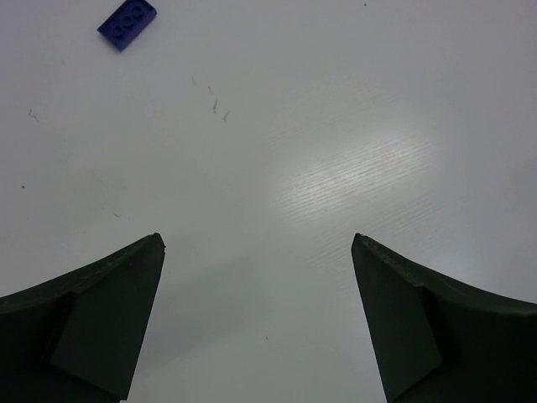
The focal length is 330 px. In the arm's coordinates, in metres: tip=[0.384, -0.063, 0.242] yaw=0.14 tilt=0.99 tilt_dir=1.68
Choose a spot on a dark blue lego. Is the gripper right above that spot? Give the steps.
Dark blue lego: at (135, 14)
Going straight down, the gripper lands at: (256, 242)
Error right in the image ≈ -0.139 m
Error up in the image ≈ 0.261 m
Image right, in the arm's axes = (cos(yaw), sin(yaw)) = (cos(0.14), sin(0.14)) = (0.990, 0.140)
Image up, in the arm's axes = (-sin(yaw), cos(yaw)) = (-0.140, 0.990)
Move = error right × image right + error up × image up = -0.139 × (0.990, 0.140) + 0.261 × (-0.140, 0.990) = (-0.174, 0.239) m
New position = tip + move = (0.384, -0.063) + (-0.174, 0.239) = (0.210, 0.176) m
Distance to move = √((-0.174)² + 0.239²) = 0.296 m
Lined up (within 0.02 m)? 0.296 ≥ 0.02, so no
